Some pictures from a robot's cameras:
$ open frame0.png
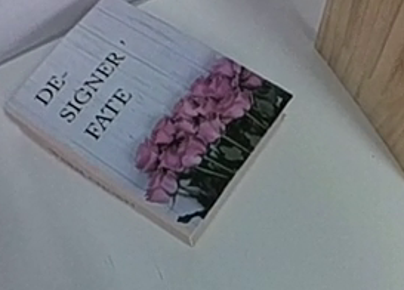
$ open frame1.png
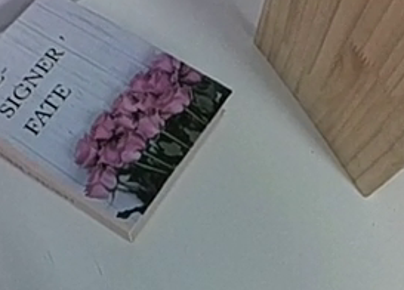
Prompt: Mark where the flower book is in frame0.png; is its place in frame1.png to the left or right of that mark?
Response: Left

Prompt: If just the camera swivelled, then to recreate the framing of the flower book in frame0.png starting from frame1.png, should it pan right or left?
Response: Left

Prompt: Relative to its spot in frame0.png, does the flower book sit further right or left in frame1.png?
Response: Left

